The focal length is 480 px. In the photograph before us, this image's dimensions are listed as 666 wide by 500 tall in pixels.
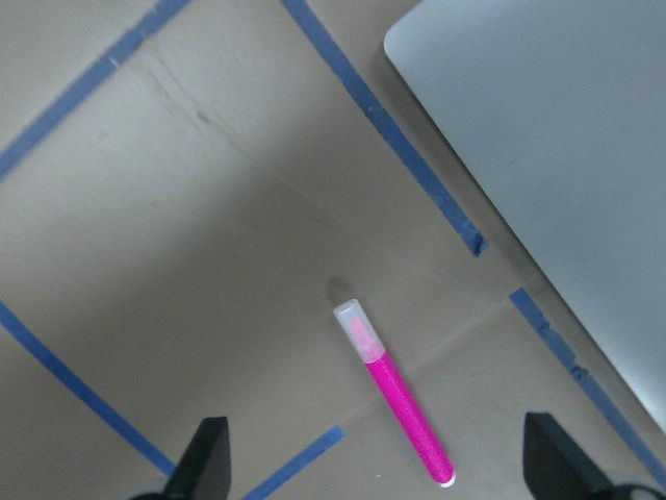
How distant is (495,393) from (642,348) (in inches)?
3.50

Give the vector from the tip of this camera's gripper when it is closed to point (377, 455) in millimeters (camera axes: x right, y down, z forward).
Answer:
(14, 73, 148)

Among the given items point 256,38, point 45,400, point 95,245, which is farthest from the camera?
point 45,400

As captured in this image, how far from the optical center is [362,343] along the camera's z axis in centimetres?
28.0

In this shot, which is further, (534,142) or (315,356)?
(315,356)

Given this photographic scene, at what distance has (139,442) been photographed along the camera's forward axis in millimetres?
303

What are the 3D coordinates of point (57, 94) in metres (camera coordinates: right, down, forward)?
(-0.148, -0.084, 0.257)

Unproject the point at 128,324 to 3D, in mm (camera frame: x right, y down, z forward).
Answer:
(-123, 43, 286)

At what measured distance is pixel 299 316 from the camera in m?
0.286

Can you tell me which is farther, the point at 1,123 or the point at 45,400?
the point at 45,400

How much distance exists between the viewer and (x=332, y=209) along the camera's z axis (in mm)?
272

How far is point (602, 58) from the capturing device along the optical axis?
0.811 feet

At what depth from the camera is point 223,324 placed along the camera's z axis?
0.287 meters

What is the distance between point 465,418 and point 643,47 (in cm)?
23.0

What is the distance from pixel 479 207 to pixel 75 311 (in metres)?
0.242

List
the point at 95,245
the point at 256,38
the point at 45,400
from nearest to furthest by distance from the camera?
the point at 256,38 < the point at 95,245 < the point at 45,400

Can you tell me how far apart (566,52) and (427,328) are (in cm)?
16.7

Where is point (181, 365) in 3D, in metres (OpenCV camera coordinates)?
(-0.093, 0.068, 0.292)

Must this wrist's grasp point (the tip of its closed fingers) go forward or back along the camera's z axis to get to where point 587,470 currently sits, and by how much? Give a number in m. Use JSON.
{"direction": "back", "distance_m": 0.048}

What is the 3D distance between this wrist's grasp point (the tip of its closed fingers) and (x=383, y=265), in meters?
0.131

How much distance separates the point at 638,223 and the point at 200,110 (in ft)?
0.814

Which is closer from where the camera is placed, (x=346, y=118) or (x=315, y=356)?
(x=346, y=118)

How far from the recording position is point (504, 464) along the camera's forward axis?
31.1 centimetres

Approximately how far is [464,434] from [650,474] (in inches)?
5.03

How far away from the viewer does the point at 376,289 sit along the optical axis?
0.283 m

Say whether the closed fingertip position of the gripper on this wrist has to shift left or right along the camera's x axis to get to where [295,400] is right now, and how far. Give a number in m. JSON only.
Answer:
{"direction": "left", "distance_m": 0.038}

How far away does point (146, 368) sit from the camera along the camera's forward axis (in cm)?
29.2
